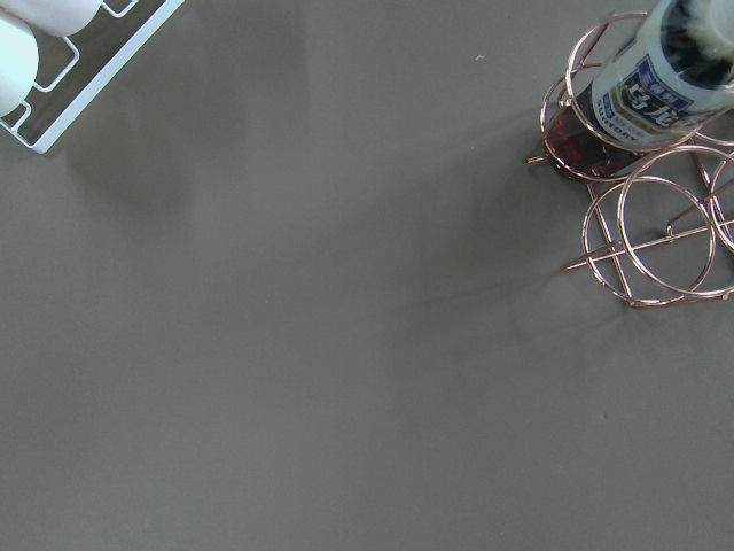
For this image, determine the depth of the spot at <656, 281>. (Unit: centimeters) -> about 38.8 cm
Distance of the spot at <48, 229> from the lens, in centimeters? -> about 43.3 cm
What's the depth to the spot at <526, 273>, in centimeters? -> about 41.3 cm
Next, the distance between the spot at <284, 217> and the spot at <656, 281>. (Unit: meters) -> about 0.284 m
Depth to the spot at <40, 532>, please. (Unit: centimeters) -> about 40.4 cm
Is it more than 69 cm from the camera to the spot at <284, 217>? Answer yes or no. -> no
